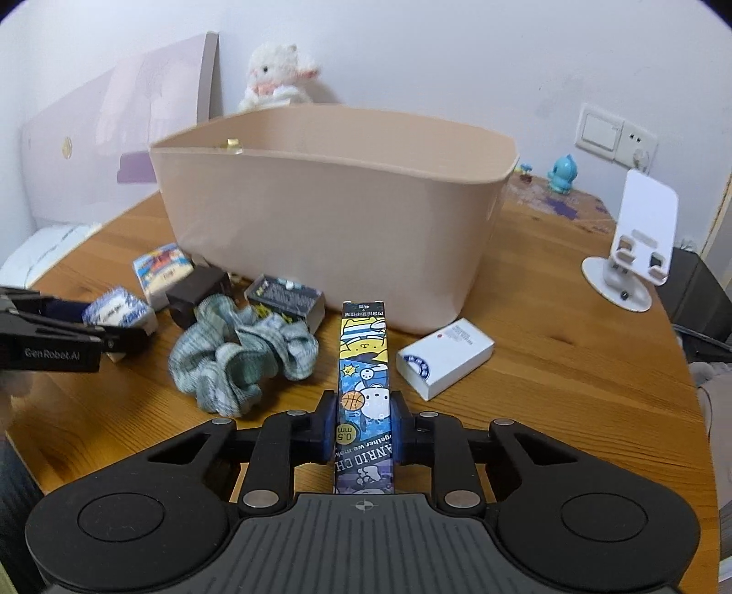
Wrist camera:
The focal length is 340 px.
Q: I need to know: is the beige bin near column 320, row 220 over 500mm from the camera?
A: No.
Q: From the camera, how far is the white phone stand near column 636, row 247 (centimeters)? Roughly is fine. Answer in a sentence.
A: The z-distance from the camera to the white phone stand near column 636, row 247 is 23cm.
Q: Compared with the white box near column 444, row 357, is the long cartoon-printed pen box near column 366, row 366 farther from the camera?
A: No.
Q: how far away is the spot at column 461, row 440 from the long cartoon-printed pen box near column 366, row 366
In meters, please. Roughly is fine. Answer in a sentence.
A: The long cartoon-printed pen box near column 366, row 366 and the spot at column 461, row 440 sit about 0.07m from each other.
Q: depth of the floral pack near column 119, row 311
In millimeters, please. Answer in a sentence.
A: The floral pack near column 119, row 311 sits 206mm from the camera.
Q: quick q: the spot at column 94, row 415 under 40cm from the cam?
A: Yes.
